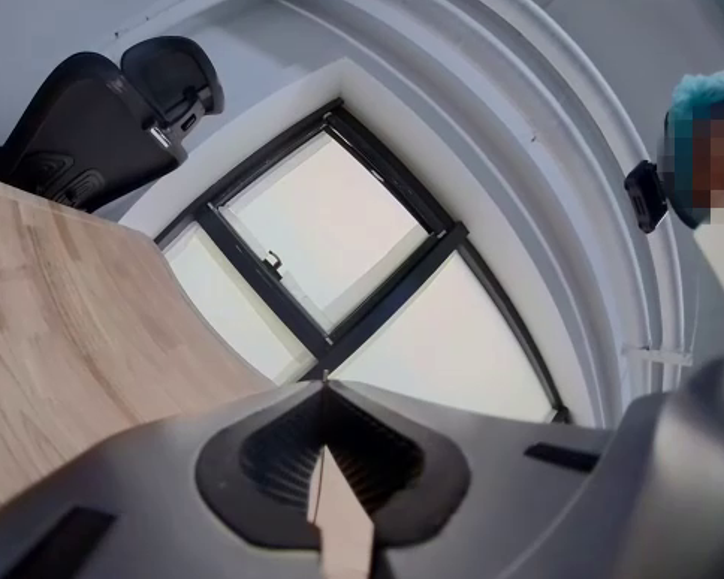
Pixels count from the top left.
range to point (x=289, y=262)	0.921 m.
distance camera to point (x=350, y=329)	0.920 m.
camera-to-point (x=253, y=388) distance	0.479 m.
